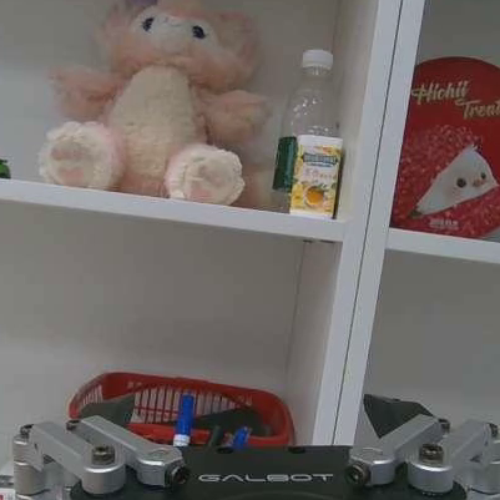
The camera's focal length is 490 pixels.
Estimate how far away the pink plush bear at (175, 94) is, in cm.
55.2
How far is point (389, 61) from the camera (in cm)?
41.5
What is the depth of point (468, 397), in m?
0.695
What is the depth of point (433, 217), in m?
0.587
